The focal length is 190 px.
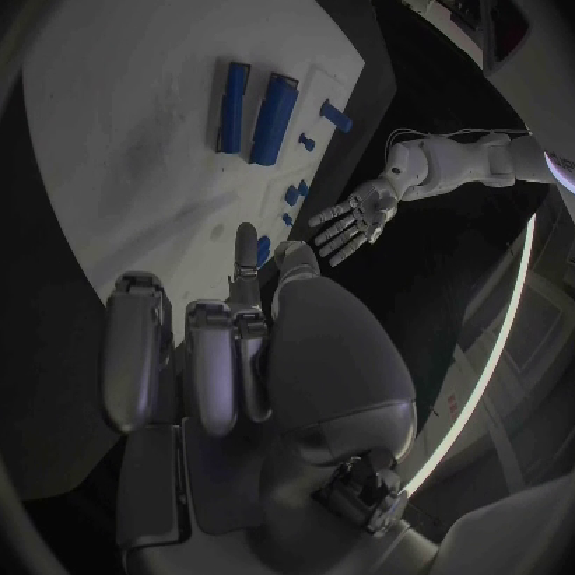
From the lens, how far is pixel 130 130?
2.85 inches

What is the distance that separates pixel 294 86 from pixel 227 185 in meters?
0.105

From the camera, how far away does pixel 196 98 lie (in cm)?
9.5

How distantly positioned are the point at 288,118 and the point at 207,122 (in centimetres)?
6.9

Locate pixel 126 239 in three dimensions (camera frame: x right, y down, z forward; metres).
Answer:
(-0.125, -0.030, 0.112)

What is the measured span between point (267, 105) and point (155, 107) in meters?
0.086

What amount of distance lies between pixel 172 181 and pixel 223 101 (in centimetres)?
6.3

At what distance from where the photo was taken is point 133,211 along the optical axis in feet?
0.348

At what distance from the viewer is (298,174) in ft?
0.974

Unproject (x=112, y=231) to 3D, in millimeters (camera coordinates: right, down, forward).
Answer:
(-125, -32, 97)

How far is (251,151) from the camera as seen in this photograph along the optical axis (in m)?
0.156

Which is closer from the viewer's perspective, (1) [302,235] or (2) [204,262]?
(2) [204,262]

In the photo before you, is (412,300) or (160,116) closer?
(160,116)

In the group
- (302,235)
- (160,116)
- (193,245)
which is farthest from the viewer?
(302,235)

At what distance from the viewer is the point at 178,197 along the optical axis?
138mm

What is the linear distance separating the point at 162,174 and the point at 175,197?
0.025 metres

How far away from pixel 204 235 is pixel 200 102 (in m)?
0.121

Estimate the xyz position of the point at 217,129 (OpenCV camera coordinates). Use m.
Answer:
(-0.056, -0.105, 0.128)

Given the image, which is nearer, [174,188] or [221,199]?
[174,188]

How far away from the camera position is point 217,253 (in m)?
0.249

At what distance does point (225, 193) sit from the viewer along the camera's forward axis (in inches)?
7.43

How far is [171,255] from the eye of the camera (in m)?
0.169

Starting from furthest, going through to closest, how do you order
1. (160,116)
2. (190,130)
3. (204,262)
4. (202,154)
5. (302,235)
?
(302,235) → (204,262) → (202,154) → (190,130) → (160,116)
